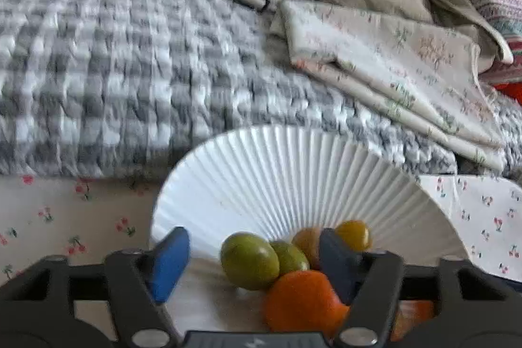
open gripper how much for the green oval fruit located at (249, 262)? Answer in a sentence.
Answer: The breadth of the green oval fruit located at (249, 262) is about 2.9 centimetres.
How far into the scene is the green oval fruit located at (249, 262), counting from the camera? Answer in a sentence.
Answer: Relative to the camera, the green oval fruit located at (249, 262) sits at a depth of 16.3 centimetres.
What's the distance to the grey-and-white checked blanket located at (44, 59) from the camera position? Answer in a sentence.
Answer: In camera coordinates, the grey-and-white checked blanket located at (44, 59) has a depth of 21.7 centimetres.
